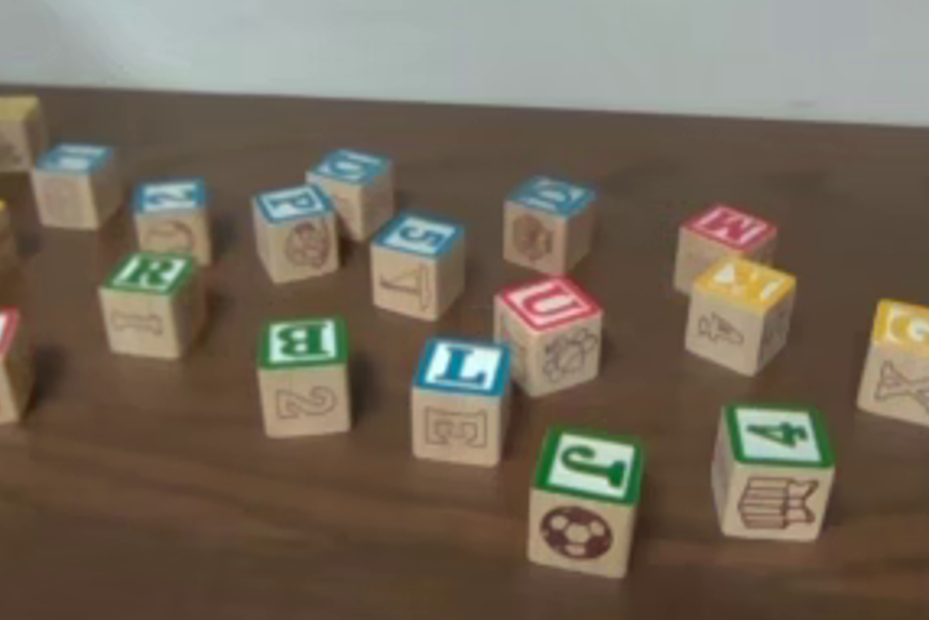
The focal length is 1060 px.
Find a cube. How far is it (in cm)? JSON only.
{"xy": [592, 462], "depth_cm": 31.6}
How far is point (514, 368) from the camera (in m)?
0.396
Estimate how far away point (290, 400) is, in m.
0.367
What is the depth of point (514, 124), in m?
0.603
